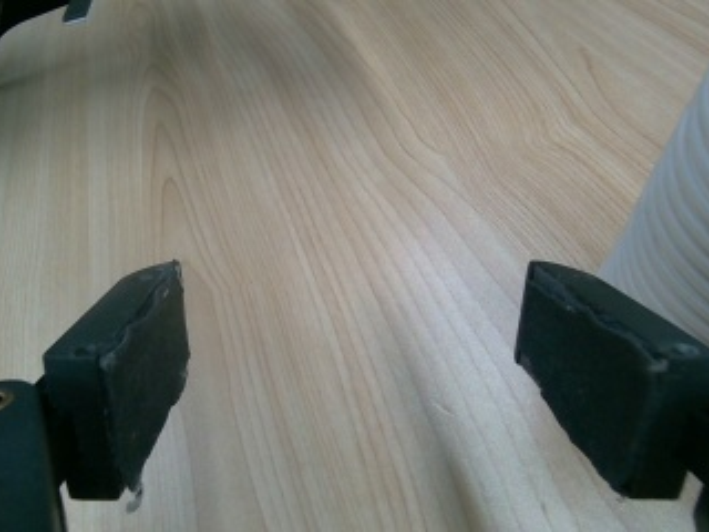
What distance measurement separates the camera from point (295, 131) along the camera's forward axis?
25.4 cm

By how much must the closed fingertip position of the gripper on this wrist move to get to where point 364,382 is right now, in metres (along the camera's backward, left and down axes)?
(-0.061, -0.004, 0.035)

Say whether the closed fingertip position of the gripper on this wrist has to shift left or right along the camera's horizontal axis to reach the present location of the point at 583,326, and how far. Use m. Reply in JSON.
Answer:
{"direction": "right", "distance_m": 0.037}

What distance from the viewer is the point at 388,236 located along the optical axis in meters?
0.208

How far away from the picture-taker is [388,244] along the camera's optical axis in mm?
206

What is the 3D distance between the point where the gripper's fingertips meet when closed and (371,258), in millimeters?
91

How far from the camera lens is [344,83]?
0.887 ft

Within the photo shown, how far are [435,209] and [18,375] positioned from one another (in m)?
0.193

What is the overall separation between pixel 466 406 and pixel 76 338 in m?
0.131

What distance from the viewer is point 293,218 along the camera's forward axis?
0.221 meters

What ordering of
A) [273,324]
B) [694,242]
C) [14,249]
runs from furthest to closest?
1. [14,249]
2. [273,324]
3. [694,242]

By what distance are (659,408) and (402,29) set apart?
0.275 metres

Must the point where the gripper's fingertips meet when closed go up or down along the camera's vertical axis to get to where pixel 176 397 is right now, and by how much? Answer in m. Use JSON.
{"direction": "down", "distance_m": 0.019}

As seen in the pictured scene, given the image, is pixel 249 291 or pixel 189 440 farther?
pixel 249 291

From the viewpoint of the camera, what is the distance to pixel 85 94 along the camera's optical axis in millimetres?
305

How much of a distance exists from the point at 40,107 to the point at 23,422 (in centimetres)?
32.4

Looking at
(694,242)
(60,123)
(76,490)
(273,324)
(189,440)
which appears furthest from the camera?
(60,123)

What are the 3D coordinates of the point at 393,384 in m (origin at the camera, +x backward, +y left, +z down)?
(-0.172, -0.013, 0.042)

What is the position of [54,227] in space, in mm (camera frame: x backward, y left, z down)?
(-240, 158, -20)

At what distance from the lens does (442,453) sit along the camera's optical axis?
0.518ft

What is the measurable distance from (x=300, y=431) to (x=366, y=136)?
0.147m

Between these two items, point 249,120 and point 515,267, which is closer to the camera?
point 515,267

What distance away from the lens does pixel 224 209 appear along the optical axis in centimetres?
23.0

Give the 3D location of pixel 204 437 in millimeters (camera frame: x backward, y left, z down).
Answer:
(-170, 54, 62)

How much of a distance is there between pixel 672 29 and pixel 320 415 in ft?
0.841

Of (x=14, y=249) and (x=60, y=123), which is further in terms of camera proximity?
(x=60, y=123)

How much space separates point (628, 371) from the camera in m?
0.071
